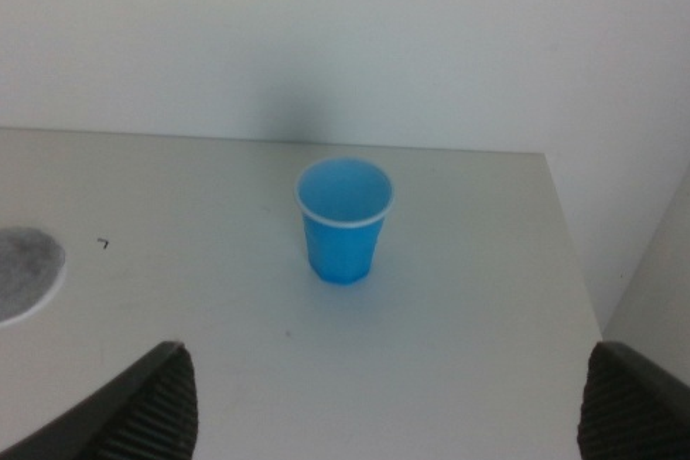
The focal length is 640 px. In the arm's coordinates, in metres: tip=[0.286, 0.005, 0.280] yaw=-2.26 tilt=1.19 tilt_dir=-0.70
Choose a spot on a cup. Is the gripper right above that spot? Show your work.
Cup: pixel (345, 191)
Spot straight below the gripper: below the image
Error right in the image ≈ -0.013 m
Error up in the image ≈ 0.302 m
Image right, in the arm's axes = (cos(yaw), sin(yaw)) = (cos(-2.26), sin(-2.26)) = (-0.636, -0.772)
Image up, in the arm's axes = (-sin(yaw), cos(yaw)) = (0.772, -0.636)
Move = error right × image right + error up × image up = -0.013 × (-0.636, -0.772) + 0.302 × (0.772, -0.636) = (0.241, -0.182) m
Target = tip + move = (0.286, 0.005) + (0.241, -0.182) = (0.527, -0.177) m
Length of the move = √(0.241² + (-0.182)²) = 0.302 m
Lined up (within 0.02 m)? 0.302 ≥ 0.02, so no
